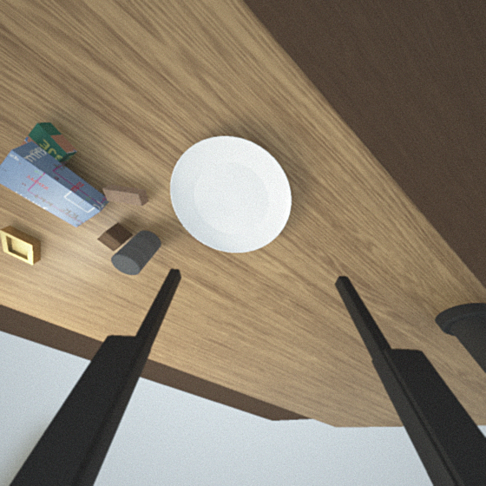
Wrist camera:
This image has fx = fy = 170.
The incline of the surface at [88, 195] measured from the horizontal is 90 deg.
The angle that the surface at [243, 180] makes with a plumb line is 90 deg.
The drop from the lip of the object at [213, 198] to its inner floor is 1.3 centimeters.
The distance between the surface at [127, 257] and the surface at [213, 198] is 15.6 centimeters.
